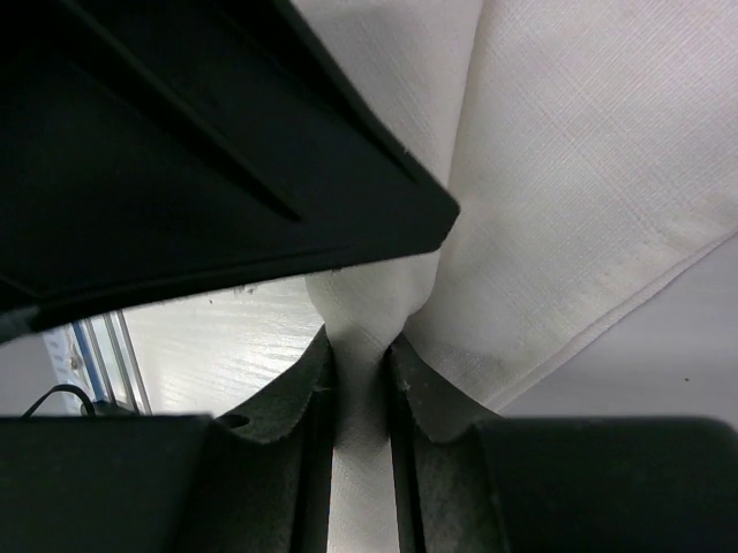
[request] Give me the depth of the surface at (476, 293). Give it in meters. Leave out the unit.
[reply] 0.130
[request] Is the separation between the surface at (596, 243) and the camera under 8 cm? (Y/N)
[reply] N.
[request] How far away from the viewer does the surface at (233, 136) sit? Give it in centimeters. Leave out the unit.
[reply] 7.1
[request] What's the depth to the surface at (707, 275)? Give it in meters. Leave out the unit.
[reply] 0.097
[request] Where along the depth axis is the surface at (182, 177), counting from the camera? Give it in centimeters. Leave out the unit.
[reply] 7.0
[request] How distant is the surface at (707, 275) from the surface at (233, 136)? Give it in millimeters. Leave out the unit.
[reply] 101
